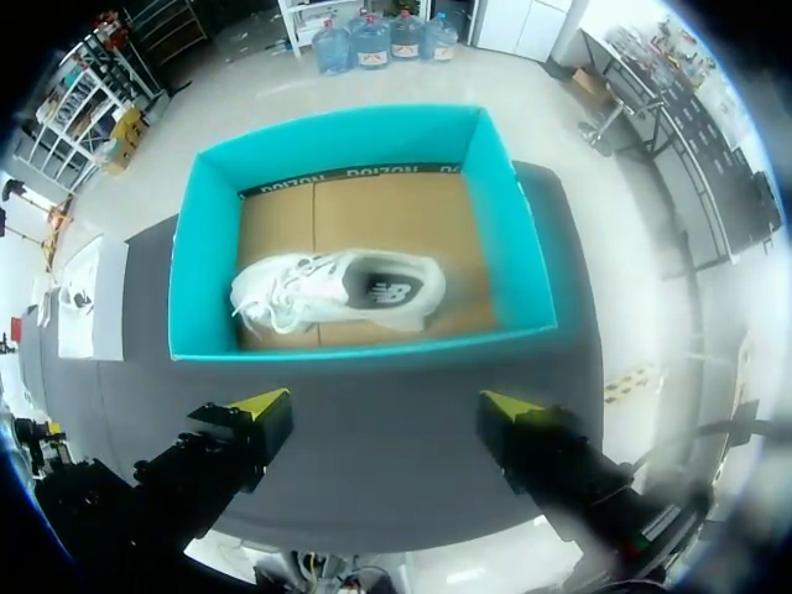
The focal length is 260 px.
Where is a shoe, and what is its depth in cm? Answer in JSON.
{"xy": [340, 296], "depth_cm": 24.6}
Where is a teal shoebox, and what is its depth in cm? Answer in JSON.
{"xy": [201, 265], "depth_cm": 28.1}
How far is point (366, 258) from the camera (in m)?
0.267
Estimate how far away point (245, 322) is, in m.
0.361
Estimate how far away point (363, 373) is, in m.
0.358
